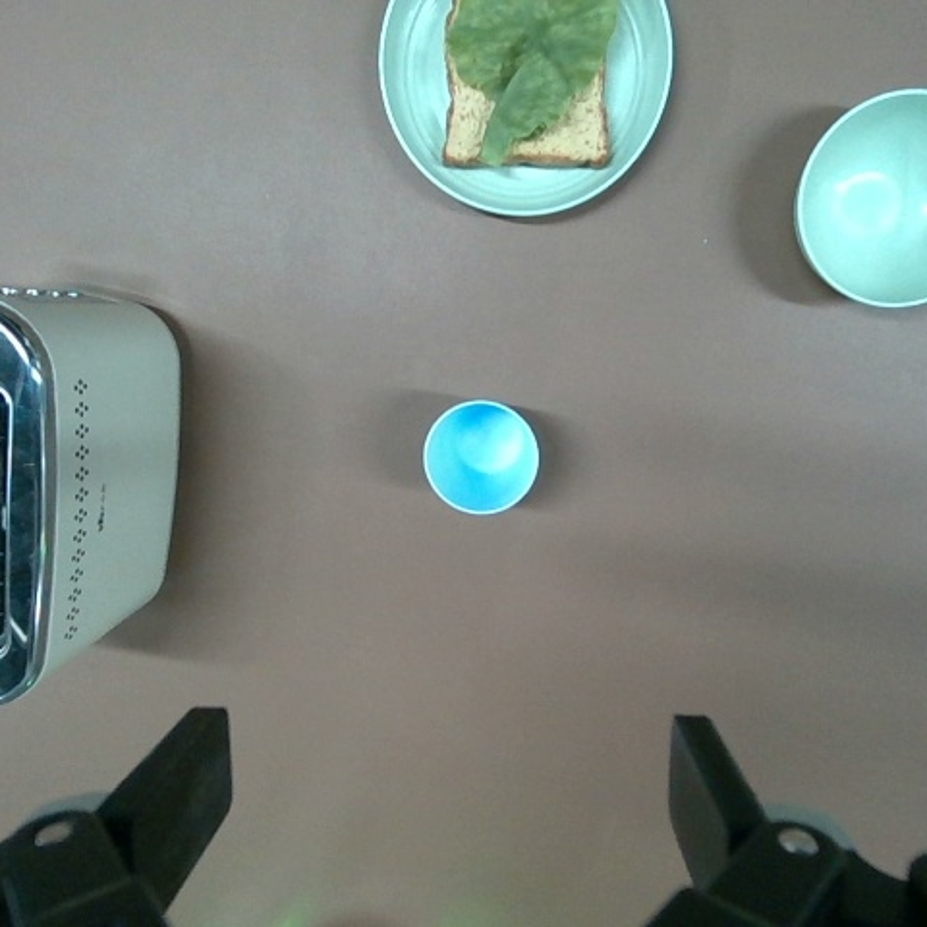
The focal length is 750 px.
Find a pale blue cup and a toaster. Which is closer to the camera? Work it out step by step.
Pale blue cup: at (481, 449), depth ≈ 57.7 cm
Toaster: at (26, 400), depth ≈ 40.8 cm
Comparison: 40.8 < 57.7
Closer: toaster
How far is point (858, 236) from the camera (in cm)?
52.9
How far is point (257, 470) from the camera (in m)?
0.60
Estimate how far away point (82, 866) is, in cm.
9.9
